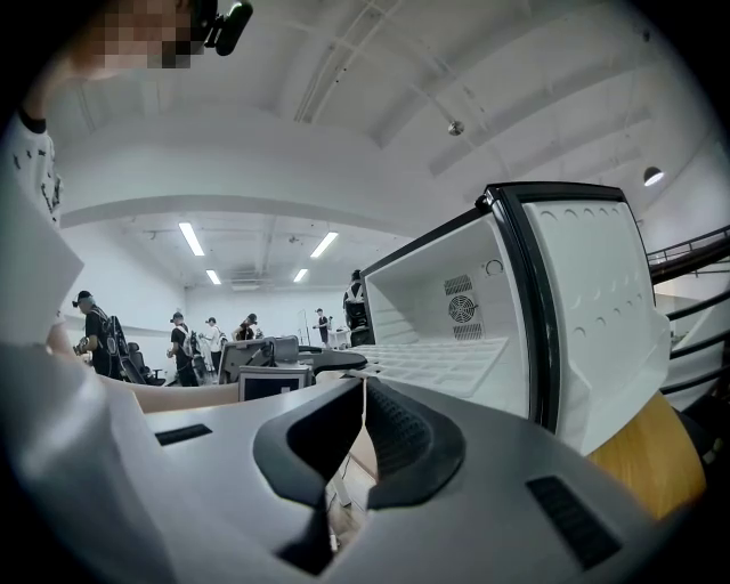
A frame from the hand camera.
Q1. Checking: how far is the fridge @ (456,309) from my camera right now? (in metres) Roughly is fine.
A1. 0.5

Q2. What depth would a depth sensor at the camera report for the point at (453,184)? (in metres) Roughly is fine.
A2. 2.9

